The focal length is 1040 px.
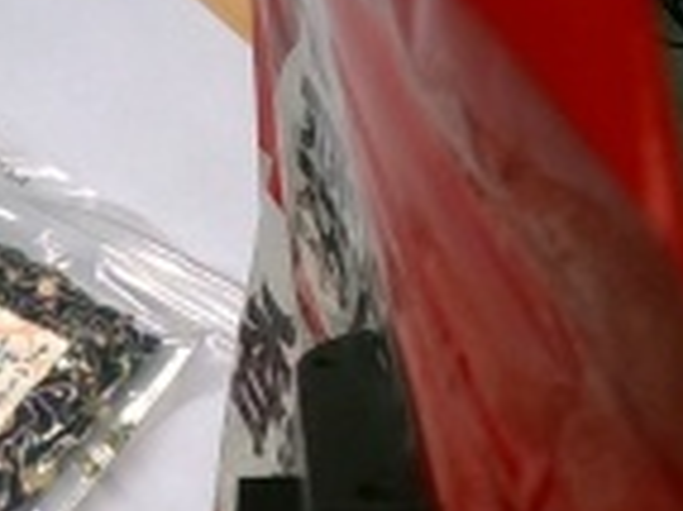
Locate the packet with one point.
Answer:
(484, 250)

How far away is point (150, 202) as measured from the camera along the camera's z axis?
1.431 feet

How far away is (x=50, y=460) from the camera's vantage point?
32.9cm

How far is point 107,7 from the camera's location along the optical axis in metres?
0.530

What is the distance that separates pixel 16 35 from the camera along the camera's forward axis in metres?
0.504

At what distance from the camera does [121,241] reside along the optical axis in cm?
40.4

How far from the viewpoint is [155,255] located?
401 mm
